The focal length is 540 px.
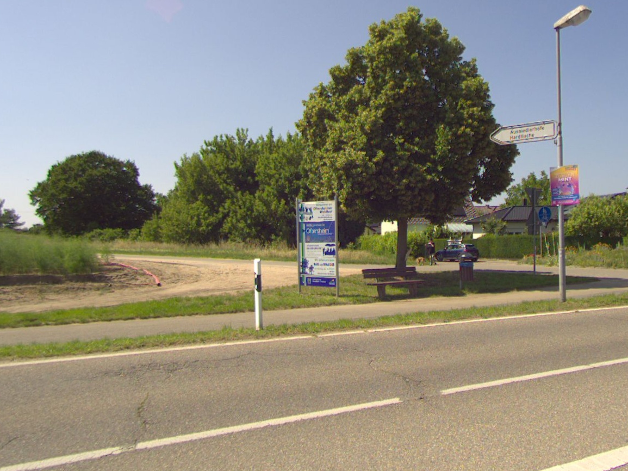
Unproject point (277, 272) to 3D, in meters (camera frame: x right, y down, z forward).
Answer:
(-1.43, 1.41, 21.29)

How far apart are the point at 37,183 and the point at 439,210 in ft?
231

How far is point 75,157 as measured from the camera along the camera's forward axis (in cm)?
7447

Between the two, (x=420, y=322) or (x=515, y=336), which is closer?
(x=515, y=336)

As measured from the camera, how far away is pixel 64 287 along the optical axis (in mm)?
16423

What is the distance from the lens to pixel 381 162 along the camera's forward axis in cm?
1747

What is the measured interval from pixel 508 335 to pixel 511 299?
16.2 ft

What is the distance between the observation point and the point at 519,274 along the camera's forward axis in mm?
19822

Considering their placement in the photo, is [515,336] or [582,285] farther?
[582,285]

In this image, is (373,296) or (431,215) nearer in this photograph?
(373,296)

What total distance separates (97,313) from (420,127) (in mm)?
12180

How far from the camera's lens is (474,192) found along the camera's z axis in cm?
2135

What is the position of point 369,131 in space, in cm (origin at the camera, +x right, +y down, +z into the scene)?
(184, -333, 1770)

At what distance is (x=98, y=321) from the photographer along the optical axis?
421 inches

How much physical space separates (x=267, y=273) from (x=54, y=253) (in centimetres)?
748

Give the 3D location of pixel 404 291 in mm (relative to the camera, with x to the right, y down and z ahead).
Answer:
(2711, 1595, 15897)

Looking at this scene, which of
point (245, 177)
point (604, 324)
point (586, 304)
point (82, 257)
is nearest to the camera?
point (604, 324)

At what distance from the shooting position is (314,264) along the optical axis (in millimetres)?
15664

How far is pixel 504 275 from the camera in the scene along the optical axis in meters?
19.7

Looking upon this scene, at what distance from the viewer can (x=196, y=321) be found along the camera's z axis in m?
10.5

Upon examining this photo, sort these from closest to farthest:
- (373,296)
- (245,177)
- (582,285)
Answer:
(373,296)
(582,285)
(245,177)

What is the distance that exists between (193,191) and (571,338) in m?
55.0

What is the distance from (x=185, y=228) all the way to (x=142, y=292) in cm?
4262
